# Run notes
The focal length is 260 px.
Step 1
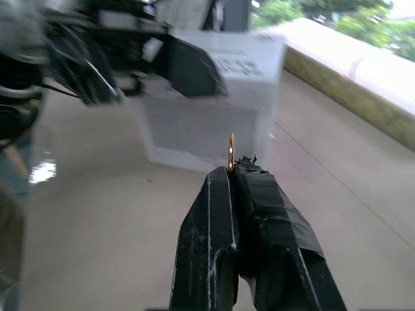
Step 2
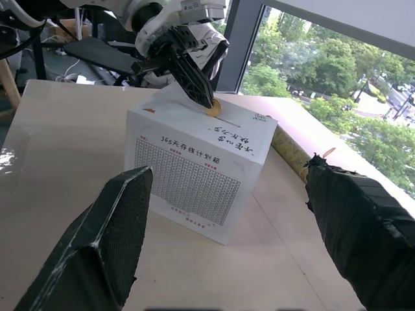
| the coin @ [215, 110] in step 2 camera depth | 32.2 cm |
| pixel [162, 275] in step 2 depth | 29.5 cm |
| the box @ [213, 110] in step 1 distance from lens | 28.8 cm |
